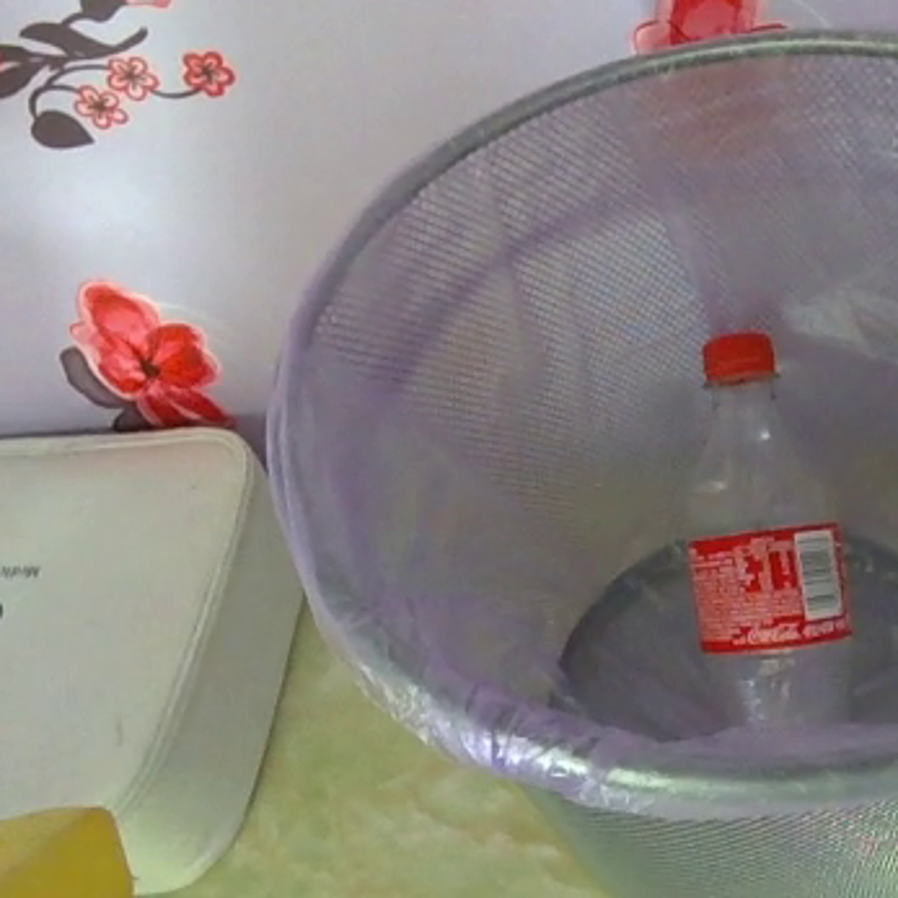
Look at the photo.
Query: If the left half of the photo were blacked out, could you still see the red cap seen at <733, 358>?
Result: Yes
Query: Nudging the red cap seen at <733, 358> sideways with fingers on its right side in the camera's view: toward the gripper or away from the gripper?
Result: Toward the gripper
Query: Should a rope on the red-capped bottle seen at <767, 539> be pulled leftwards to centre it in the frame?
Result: Yes
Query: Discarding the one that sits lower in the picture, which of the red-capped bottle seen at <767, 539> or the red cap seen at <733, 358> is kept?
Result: The red cap
